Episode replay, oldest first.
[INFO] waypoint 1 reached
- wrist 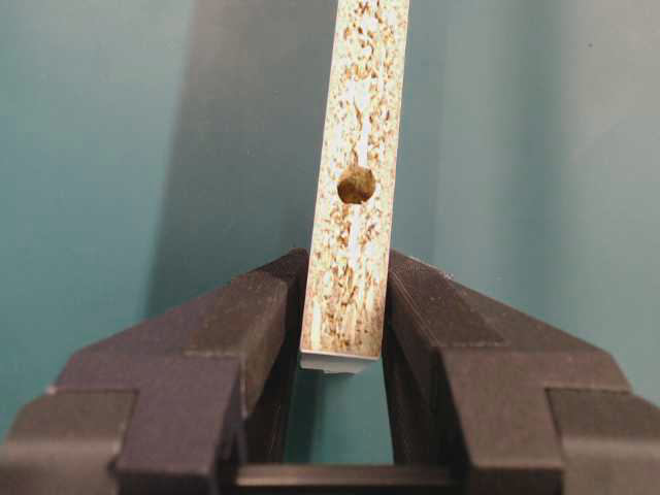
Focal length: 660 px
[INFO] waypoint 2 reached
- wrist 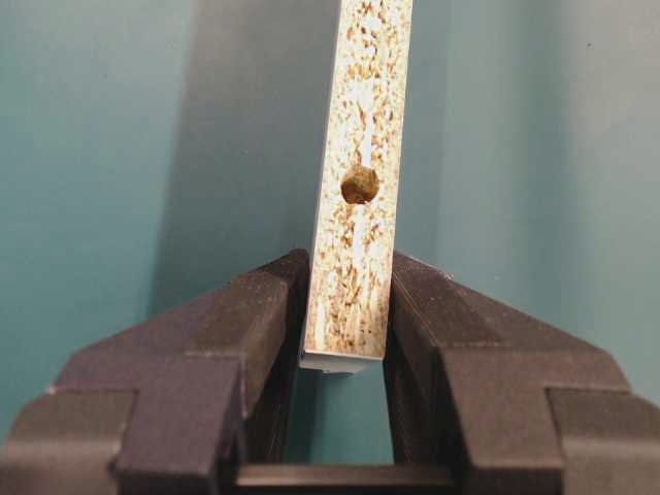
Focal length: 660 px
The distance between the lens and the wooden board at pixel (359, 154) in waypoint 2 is 5.1 inches.
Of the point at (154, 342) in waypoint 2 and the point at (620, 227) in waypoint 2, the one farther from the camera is the point at (620, 227) in waypoint 2.
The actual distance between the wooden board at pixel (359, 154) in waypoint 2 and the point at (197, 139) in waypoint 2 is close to 2.6 inches.
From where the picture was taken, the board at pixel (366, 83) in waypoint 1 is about 5.2 inches away.
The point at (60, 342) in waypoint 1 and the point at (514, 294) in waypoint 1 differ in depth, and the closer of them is the point at (60, 342) in waypoint 1.
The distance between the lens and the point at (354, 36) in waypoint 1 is 5.3 inches.
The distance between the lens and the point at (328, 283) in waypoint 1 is 4.8 inches.
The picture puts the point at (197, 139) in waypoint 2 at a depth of 7.1 inches.
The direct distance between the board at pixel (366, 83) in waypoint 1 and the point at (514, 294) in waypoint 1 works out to 2.0 inches.
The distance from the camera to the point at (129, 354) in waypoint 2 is 3.5 inches.
